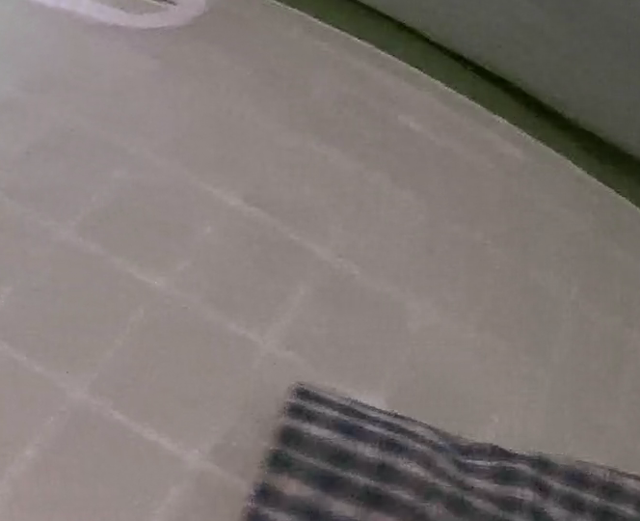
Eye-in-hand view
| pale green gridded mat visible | Y |
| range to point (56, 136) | 247 millimeters |
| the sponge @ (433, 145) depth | sponge not visible |
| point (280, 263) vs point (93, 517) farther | point (280, 263) |
